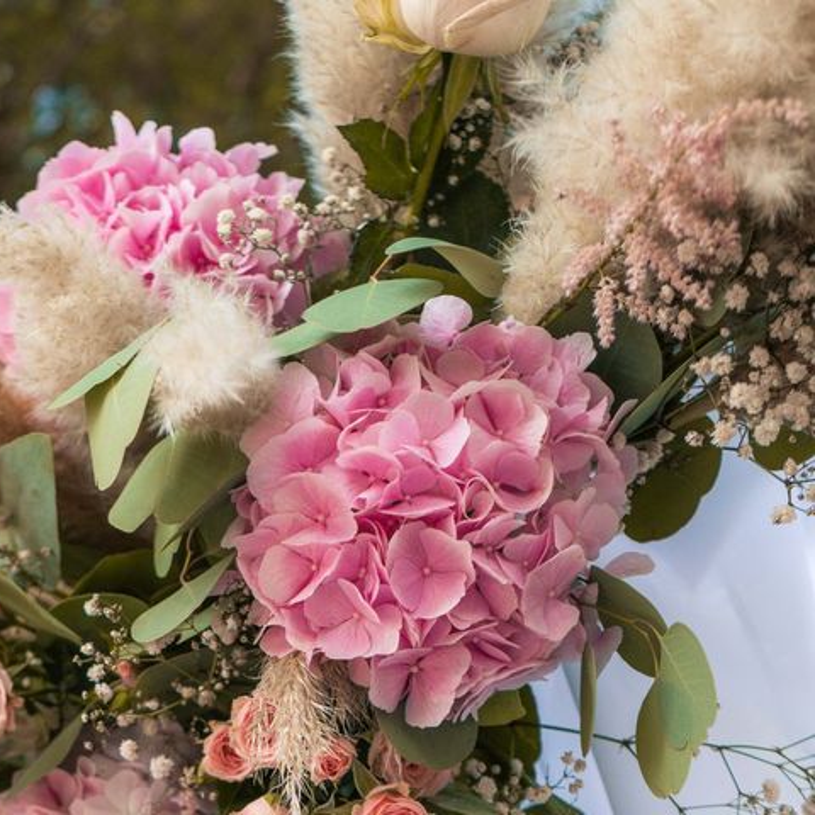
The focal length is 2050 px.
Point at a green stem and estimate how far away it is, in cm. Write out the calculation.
Position in the image: (445, 123)
Endpoints: (411, 219), (469, 56)
Span in pixels = sqrt((469 - 411)^2 + (219 - 56)^2) = 173 px
True span ≈ 7.6 cm
Distance from the camera = focal length * true span / span in pixels = 2050 * 7.6 / 173 = 90.1 cm
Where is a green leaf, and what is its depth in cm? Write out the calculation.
Position in the image: (33, 501)
Endpoints: (21, 438), (48, 586)
Span in pixels = sqrt((48 - 21)^2 + (586 - 438)^2) = 150 px
True span ≈ 6.8 cm
Distance from the camera = focal length * true span / span in pixels = 2050 * 6.8 / 150 = 92.9 cm
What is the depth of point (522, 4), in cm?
83.7
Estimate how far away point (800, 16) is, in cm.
73.8
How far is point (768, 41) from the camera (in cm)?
73.9
